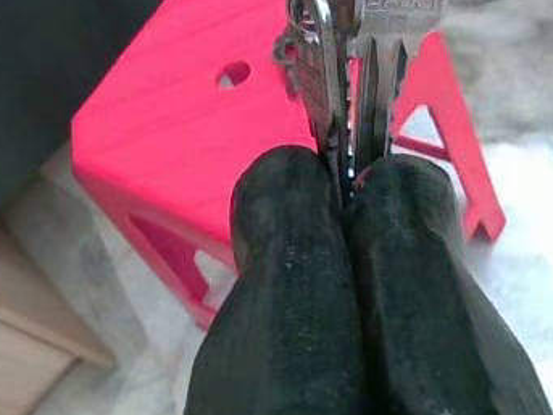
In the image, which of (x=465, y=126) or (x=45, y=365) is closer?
(x=465, y=126)

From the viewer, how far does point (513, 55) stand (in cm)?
98.3

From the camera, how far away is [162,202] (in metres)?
0.521

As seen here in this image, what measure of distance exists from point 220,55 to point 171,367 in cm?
52.4

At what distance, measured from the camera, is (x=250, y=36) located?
566 millimetres

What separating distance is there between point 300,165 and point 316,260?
2.3cm

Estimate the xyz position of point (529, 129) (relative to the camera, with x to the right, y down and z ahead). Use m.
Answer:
(0.364, -0.111, 0.918)

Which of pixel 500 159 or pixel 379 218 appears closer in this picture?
pixel 379 218

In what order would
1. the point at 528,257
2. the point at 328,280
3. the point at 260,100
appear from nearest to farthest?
the point at 328,280 < the point at 260,100 < the point at 528,257

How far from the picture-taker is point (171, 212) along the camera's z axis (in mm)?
518

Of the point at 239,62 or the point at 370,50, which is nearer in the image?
the point at 370,50

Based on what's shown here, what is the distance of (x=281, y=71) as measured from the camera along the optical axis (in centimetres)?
53.3

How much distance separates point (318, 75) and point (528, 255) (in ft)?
2.673

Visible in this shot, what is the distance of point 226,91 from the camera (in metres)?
0.546

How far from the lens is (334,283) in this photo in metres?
0.067

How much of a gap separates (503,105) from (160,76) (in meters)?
0.575

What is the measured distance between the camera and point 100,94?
23.57 inches

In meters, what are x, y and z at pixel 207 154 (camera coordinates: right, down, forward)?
(-0.055, -0.043, 0.523)

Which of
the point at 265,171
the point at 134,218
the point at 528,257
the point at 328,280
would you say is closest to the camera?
the point at 328,280

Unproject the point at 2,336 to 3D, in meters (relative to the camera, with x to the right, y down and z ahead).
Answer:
(-0.325, 0.153, 0.786)

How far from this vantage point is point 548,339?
784 mm

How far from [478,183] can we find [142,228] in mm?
372

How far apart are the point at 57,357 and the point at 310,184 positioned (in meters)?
0.862
